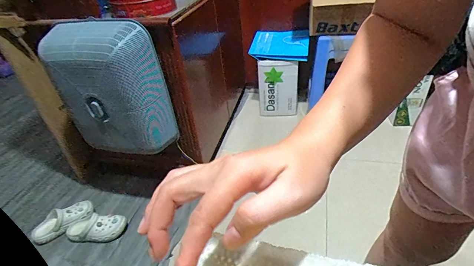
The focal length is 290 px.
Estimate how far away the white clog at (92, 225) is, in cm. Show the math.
Edge pixels: (68, 226), (126, 227)
True size ~ 25.0 cm
Apparent size = sqrt((126 - 68)**2 + (227 - 226)**2) = 58 px
Depth = focal length * true size / apparent size = 290 * 25.0 / 58 = 125.0 cm
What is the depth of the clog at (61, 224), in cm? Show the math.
Edge pixels: (31, 240), (91, 202)
True size ~ 31.7 cm
Apparent size = sqrt((91 - 31)**2 + (240 - 202)**2) = 71 px
Depth = focal length * true size / apparent size = 290 * 31.7 / 71 = 129.5 cm
